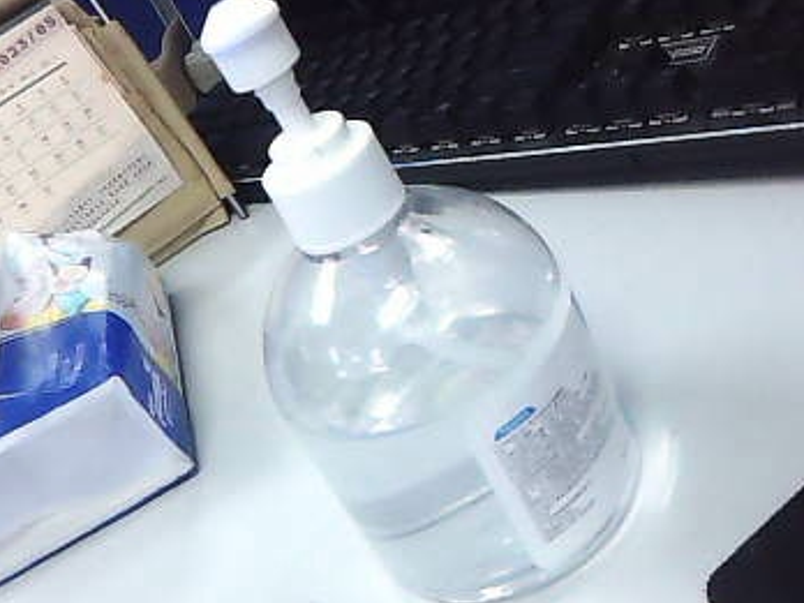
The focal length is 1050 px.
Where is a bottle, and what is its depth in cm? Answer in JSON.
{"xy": [449, 407], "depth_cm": 24.8}
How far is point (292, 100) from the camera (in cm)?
24.1
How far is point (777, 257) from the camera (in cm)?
35.1
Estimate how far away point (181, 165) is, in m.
0.555
